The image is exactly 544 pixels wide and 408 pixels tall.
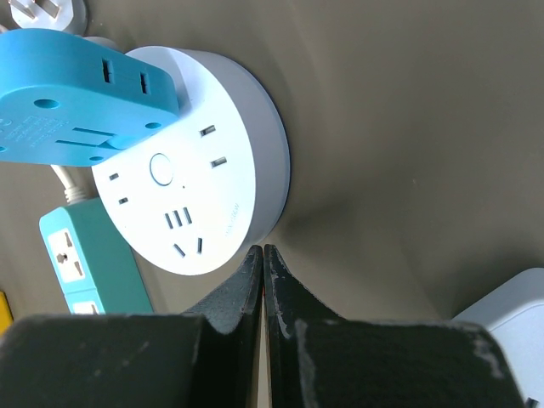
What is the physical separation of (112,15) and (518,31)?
195 millimetres

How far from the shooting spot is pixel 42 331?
3.3 cm

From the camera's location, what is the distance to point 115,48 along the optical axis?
188 millimetres

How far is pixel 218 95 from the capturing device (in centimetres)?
12.3

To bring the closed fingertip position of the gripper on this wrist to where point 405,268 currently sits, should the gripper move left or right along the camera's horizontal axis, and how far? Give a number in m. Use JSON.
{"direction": "right", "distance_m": 0.055}

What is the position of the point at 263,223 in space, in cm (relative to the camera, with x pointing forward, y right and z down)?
(14.1, -0.4, 0.7)

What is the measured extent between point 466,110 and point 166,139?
0.371 ft

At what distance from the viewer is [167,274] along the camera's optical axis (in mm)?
212

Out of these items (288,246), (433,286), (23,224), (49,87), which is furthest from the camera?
(23,224)

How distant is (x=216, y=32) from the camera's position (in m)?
0.152

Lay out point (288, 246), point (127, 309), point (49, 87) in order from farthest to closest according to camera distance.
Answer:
1. point (127, 309)
2. point (288, 246)
3. point (49, 87)

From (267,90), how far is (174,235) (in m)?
0.077

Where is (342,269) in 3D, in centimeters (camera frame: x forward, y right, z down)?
(14.3, 3.0, 2.7)

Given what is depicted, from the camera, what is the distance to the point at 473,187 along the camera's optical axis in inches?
4.33

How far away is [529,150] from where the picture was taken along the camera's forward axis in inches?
3.93

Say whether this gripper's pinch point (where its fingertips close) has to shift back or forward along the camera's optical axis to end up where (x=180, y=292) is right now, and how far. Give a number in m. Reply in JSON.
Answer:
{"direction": "forward", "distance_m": 0.060}

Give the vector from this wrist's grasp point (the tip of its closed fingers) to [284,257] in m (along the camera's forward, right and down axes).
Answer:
(0.010, 0.010, 0.004)

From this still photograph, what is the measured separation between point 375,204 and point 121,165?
0.119m

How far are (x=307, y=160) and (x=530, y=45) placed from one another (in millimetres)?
80

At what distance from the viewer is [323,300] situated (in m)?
0.152

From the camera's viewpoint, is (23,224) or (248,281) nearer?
(248,281)

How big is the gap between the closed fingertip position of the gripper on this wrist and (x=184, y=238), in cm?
3.6

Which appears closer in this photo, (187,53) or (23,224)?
(187,53)

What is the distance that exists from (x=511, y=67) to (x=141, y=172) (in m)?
0.146

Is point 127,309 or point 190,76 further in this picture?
point 127,309

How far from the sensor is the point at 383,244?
131mm

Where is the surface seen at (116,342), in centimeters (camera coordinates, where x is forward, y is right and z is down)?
(3.2, -1.5, 1.3)
